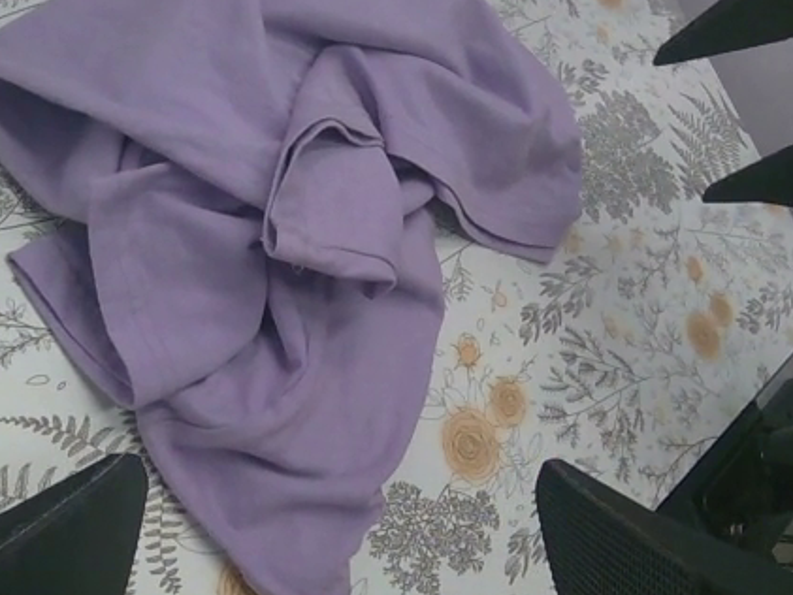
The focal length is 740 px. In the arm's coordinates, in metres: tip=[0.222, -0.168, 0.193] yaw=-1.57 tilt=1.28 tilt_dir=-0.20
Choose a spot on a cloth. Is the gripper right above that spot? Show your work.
Cloth: pixel (249, 112)
Where the gripper would land: (100, 553)
Gap right in the image ≈ 0.026 m
Gap up in the image ≈ 0.180 m
Image right, in the arm's axes = (cos(yaw), sin(yaw)) = (cos(-1.57), sin(-1.57)) = (0.001, -1.000)
Image up, in the arm's axes = (-sin(yaw), cos(yaw)) = (1.000, 0.001)
Move = gap right × image right + gap up × image up = 0.026 × (0.001, -1.000) + 0.180 × (1.000, 0.001) = (0.180, -0.026) m
Target = tip + move = (0.222, -0.168) + (0.180, -0.026) = (0.402, -0.194) m
Length of the move = √(0.180² + (-0.026)²) = 0.182 m
Lined up (within 0.02 m)? 0.182 ≥ 0.02, so no
